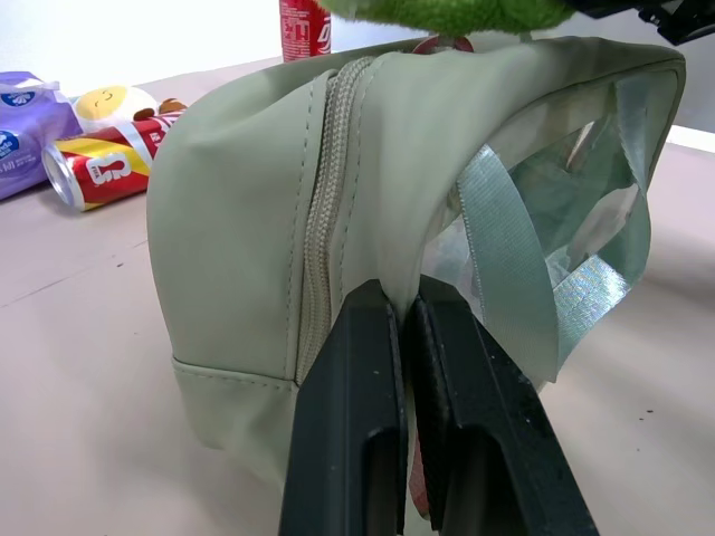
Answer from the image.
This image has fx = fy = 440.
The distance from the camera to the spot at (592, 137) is 154 millimeters.
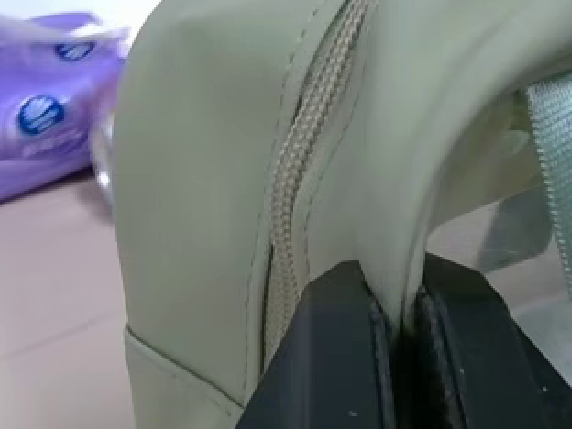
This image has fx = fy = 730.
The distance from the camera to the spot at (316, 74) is 102 millimeters.
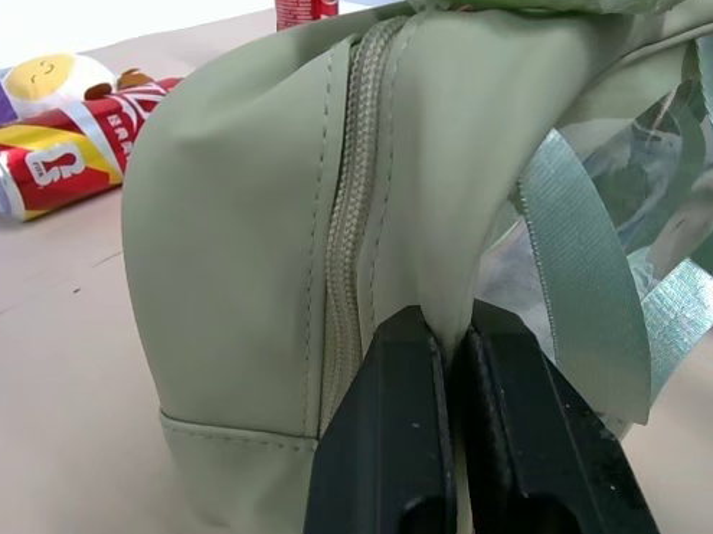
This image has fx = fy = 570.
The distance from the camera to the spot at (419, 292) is 95 millimeters.
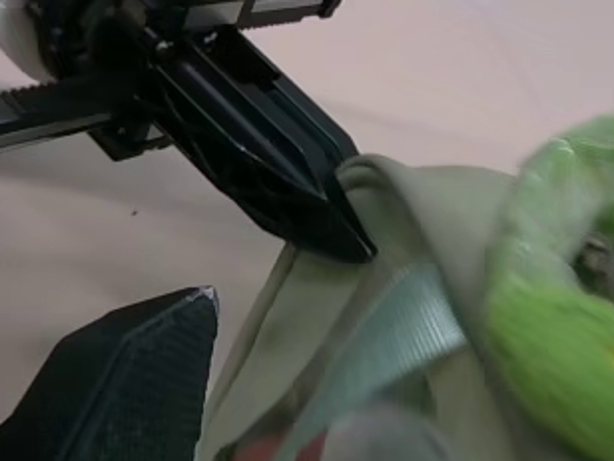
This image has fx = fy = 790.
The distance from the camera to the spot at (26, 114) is 181 millimeters.
